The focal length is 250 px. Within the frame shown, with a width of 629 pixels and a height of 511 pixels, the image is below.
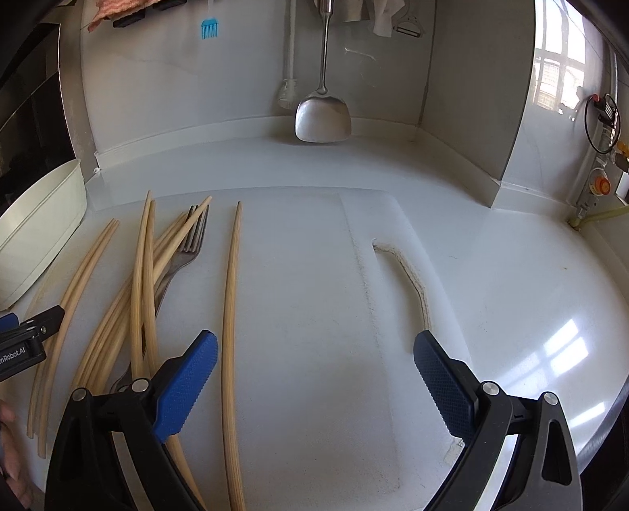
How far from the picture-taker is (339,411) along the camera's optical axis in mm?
102

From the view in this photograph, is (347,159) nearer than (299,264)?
No

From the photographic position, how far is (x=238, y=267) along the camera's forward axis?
0.551 ft

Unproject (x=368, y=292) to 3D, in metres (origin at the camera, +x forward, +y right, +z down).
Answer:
(0.157, 0.035, 0.024)

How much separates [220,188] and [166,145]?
0.951 feet

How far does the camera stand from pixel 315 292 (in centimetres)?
15.5

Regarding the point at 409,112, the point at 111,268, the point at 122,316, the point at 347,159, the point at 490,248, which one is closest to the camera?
the point at 122,316

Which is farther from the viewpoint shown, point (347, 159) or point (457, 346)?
point (347, 159)

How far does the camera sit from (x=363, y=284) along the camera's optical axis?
0.531ft

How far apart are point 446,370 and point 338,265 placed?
0.11 m

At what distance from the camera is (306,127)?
37.2 cm

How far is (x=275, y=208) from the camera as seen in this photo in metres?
0.22

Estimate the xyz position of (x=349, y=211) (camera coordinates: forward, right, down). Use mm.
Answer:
(225, 32, -40)

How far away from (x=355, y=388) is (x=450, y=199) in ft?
0.90

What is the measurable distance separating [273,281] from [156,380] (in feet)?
0.34

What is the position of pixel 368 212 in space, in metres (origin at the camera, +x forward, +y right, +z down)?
(0.227, 0.051, -0.041)

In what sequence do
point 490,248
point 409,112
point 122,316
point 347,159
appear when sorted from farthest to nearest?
point 409,112 > point 347,159 > point 490,248 > point 122,316

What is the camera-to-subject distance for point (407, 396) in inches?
4.22

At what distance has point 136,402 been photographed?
0.05 metres

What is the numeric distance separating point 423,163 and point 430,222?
0.20 m

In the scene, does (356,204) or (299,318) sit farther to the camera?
(356,204)

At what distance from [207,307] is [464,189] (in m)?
0.37

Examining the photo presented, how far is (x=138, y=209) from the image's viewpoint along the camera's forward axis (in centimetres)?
22.8
